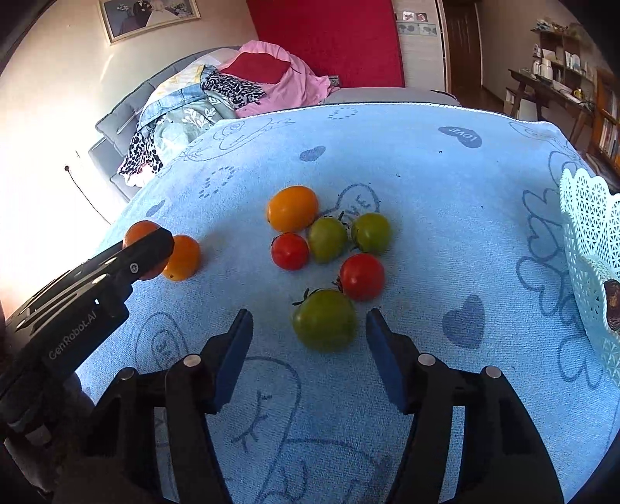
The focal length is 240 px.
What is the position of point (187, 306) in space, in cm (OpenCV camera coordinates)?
(-9.8, 4.2, 17.6)

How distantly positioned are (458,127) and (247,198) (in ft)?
1.066

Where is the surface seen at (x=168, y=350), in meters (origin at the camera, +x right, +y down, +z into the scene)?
(-0.108, 0.075, 0.153)

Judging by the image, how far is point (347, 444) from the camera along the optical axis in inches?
3.79

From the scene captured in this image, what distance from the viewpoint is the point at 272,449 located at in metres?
0.101

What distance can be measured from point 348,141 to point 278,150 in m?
0.097

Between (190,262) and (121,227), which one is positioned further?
(121,227)

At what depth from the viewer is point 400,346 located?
0.082 m

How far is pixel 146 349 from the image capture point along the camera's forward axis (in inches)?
6.08

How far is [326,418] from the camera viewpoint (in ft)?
0.356

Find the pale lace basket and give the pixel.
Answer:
[589, 232]

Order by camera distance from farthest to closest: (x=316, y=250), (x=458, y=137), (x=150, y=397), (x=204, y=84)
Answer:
(x=204, y=84) → (x=458, y=137) → (x=316, y=250) → (x=150, y=397)

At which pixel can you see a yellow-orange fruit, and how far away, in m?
[293, 208], 0.184 m

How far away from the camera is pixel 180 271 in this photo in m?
0.181

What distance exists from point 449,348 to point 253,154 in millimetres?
325

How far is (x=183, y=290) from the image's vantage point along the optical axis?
186 millimetres

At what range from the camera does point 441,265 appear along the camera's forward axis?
5.89 inches

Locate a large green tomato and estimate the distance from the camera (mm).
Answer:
(324, 319), 119 mm

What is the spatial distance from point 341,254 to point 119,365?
218mm

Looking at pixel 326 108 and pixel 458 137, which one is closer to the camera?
pixel 458 137

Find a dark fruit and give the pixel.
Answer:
(613, 290)
